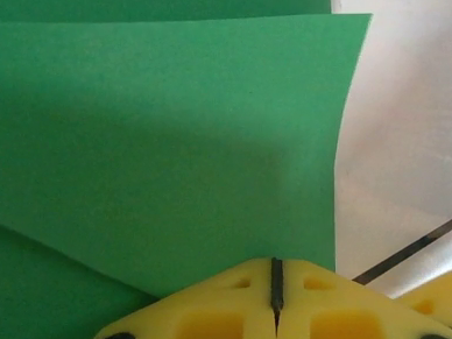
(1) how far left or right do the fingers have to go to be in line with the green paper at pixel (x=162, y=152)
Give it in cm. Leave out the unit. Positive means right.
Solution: -1.8
